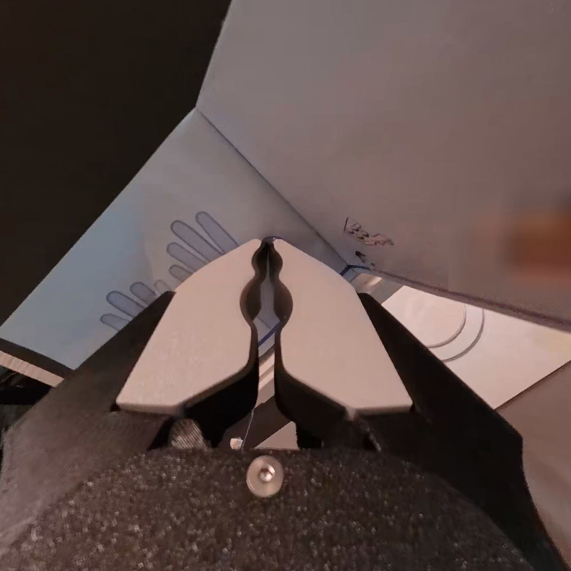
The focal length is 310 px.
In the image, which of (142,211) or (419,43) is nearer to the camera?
(419,43)

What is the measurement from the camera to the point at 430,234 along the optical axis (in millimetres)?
86

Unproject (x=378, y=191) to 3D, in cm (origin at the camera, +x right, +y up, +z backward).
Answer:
(2.6, 2.7, -8.6)

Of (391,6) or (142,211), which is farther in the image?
(142,211)

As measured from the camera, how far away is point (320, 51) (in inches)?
2.38

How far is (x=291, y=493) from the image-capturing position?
5.0cm

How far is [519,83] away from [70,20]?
0.418 ft

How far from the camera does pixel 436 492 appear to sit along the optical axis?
51mm

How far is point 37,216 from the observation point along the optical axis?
0.120 m

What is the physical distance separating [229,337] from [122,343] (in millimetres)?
27

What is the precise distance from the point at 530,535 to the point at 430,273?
0.067m

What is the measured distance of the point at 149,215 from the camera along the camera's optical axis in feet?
0.408

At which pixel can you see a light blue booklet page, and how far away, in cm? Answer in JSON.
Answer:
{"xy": [158, 247], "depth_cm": 13.1}

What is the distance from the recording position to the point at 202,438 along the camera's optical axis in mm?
59

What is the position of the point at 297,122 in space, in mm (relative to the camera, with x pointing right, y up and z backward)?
(3, 46, -83)

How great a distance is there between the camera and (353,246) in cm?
13.0

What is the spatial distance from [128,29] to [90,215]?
69 millimetres
